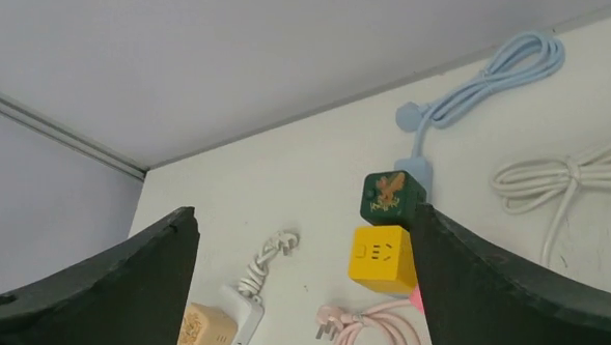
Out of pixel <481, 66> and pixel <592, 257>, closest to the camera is pixel <592, 257>.
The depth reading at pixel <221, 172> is 0.843 meters.
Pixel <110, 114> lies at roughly 0.848 meters from the camera.
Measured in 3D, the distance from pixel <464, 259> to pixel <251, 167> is 0.708 meters.
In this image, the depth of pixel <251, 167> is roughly 0.795 meters.
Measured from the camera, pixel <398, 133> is 0.632 meters away.
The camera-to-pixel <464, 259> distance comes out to 0.099 meters.
